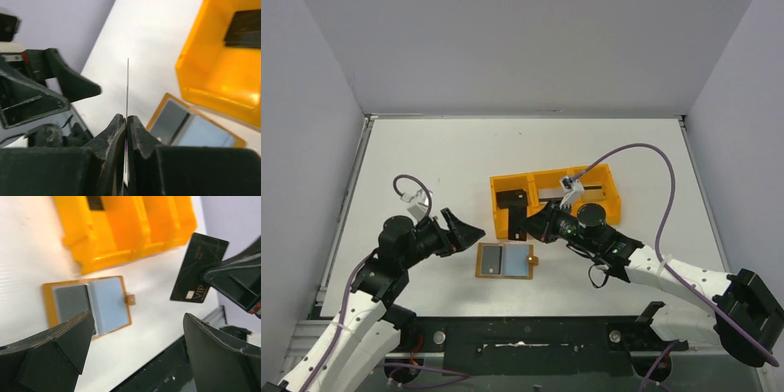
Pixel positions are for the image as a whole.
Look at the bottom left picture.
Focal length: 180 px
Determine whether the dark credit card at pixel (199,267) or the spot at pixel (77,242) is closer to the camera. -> Pretty sure it's the dark credit card at pixel (199,267).
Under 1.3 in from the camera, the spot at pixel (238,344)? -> no
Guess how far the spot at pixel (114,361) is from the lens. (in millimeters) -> Its depth is about 331 mm.
